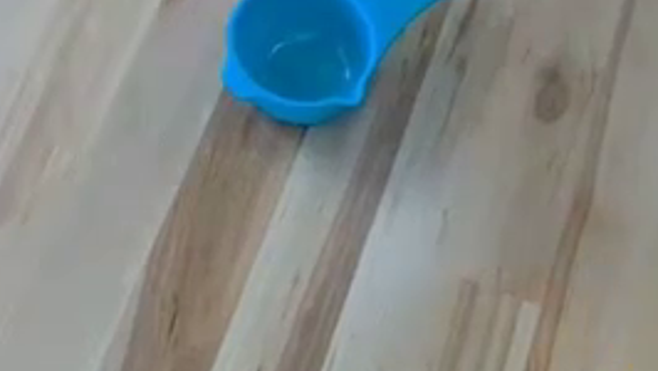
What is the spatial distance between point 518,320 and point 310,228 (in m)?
0.11

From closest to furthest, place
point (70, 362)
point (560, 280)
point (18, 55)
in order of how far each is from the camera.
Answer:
1. point (70, 362)
2. point (560, 280)
3. point (18, 55)

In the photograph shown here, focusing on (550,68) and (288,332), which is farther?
(550,68)

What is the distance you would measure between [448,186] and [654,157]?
112mm

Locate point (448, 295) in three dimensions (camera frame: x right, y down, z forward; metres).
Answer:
(0.056, 0.051, 0.368)

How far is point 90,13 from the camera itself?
0.41 meters

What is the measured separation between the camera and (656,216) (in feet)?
1.28

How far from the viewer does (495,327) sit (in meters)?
0.36

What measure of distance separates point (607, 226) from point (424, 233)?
3.67 inches

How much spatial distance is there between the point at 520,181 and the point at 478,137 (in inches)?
1.21

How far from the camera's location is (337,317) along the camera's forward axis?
361 millimetres

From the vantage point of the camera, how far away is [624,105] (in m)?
0.41

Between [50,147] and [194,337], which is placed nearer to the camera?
[194,337]

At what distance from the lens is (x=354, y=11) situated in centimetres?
38.2

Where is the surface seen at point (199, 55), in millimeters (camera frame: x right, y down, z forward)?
(-60, -61, 405)

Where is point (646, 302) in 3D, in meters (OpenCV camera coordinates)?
(0.155, 0.057, 0.372)

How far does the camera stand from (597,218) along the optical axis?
0.39 m

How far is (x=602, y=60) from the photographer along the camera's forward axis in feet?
1.38

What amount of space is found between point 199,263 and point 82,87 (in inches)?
3.93

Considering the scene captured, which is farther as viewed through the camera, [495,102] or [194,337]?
[495,102]

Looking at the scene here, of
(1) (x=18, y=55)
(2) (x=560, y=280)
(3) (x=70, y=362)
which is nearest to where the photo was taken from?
(3) (x=70, y=362)

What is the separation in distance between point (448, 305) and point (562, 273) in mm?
59

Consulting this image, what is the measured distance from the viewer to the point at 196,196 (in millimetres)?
378
